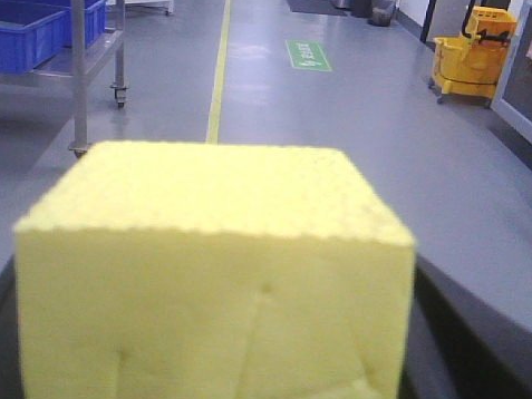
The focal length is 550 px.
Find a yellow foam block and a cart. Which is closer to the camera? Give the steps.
Yellow foam block: at (215, 279), depth ≈ 7.2 cm
Cart: at (79, 22), depth ≈ 194.5 cm
Depths: 7.2 < 194.5
Closer: yellow foam block
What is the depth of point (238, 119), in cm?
276.6
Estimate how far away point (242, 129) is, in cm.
265.6
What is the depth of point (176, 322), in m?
0.074
